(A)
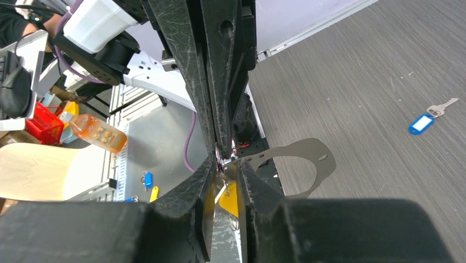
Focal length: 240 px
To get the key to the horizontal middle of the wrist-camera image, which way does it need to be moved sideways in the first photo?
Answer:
Left.
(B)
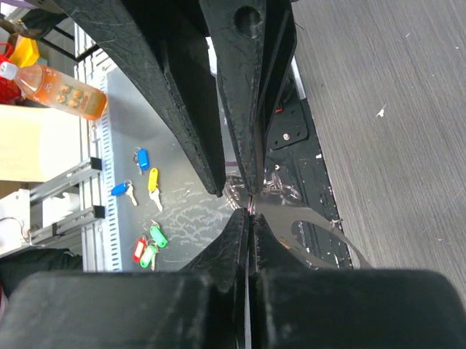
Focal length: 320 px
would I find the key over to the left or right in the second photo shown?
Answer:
Left.
